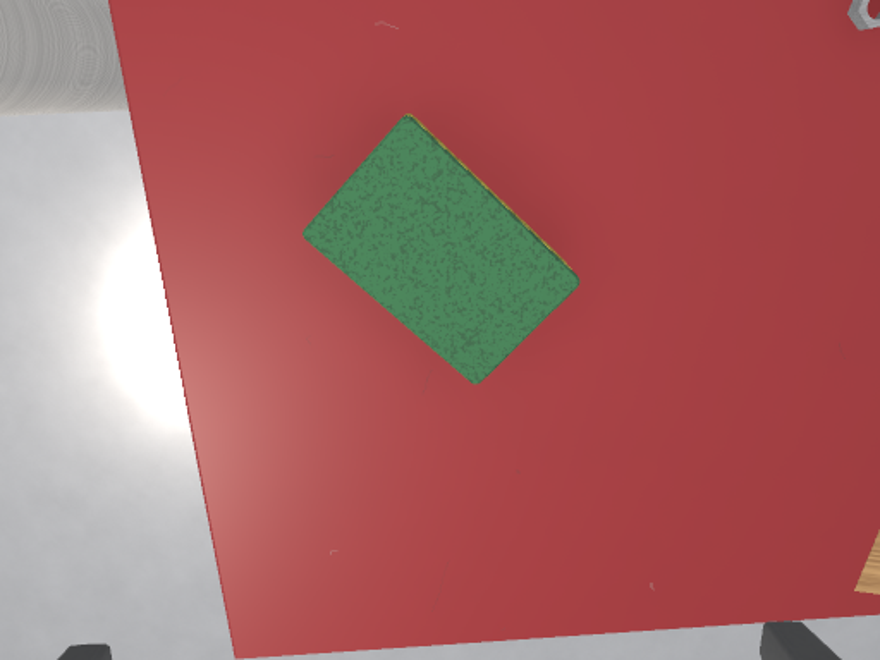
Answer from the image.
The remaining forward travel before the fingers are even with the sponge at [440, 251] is 21.1 cm.
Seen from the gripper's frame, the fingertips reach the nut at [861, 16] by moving 18.9 cm right, 11.1 cm up and 23.7 cm forward.
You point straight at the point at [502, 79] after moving 3.8 cm right and 8.6 cm up.
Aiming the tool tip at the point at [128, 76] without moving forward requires 12.6 cm left and 8.7 cm up.
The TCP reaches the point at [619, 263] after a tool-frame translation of 9.7 cm right, 0.3 cm up and 25.0 cm forward.
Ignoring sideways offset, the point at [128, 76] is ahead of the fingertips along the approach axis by 25.1 cm.
